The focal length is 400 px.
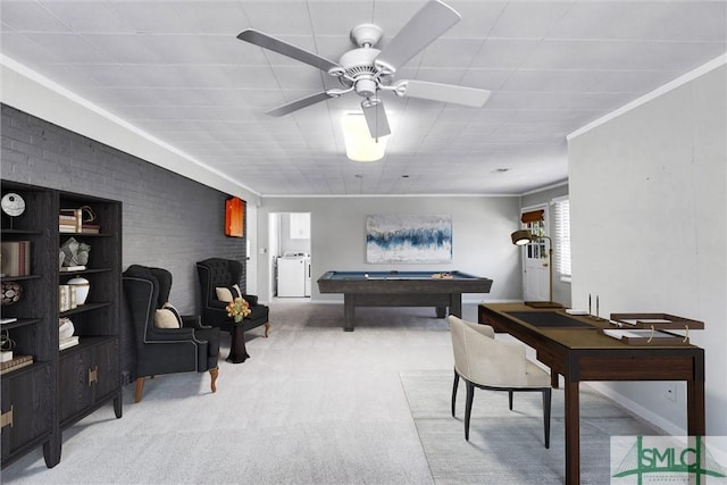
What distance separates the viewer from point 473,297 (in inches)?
336

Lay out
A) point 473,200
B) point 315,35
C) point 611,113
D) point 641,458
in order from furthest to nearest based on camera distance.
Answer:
point 473,200 → point 611,113 → point 641,458 → point 315,35

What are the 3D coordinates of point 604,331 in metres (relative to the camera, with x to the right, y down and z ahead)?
(1.38, 0.51, 2.27)

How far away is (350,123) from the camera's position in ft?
10.8

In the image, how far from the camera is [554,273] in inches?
284

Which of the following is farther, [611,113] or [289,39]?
[611,113]

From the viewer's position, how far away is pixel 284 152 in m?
4.52

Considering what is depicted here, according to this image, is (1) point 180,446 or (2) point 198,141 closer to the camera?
(1) point 180,446

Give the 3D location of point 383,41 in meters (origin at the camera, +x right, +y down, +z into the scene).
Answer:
(0.10, -1.03, 2.04)

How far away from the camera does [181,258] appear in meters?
4.73

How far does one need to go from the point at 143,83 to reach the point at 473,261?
7.04 metres

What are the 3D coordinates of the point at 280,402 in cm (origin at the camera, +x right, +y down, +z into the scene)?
(-66, 127, 314)

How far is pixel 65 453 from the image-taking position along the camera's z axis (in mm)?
2408

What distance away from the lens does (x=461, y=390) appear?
337cm

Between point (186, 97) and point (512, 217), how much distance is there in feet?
23.4

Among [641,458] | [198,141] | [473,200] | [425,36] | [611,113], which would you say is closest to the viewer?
[425,36]

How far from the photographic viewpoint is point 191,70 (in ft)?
7.91

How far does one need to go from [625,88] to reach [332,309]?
587 cm

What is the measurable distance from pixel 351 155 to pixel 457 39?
164 cm

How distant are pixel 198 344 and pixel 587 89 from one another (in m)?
3.49

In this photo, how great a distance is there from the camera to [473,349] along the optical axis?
247cm

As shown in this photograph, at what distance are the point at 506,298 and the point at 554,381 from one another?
5.20m

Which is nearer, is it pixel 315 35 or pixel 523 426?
pixel 315 35
